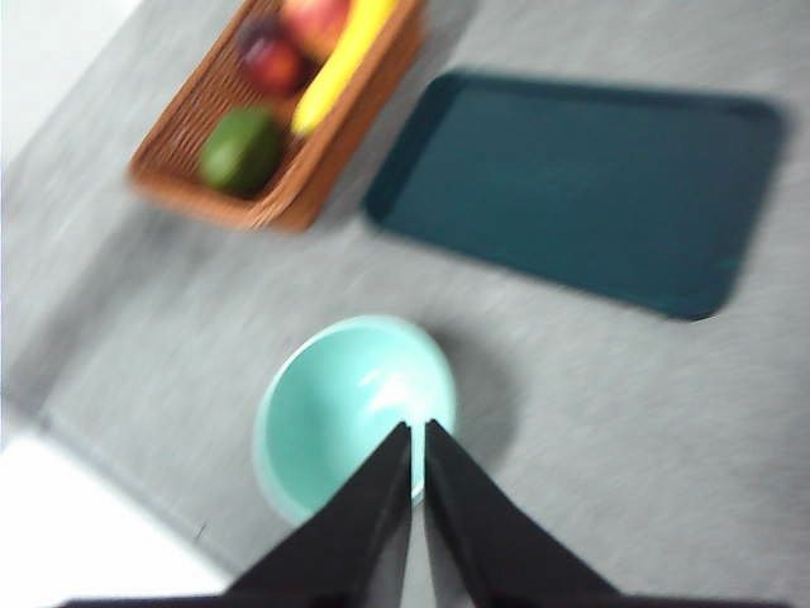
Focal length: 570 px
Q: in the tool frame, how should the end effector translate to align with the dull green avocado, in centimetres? 14.2 left; 1.5 up
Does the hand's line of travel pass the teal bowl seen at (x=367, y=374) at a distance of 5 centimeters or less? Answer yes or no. no
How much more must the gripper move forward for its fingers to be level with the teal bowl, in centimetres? 23.1
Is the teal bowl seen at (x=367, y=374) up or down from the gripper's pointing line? down
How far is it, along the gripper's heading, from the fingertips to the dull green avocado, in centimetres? 37.4
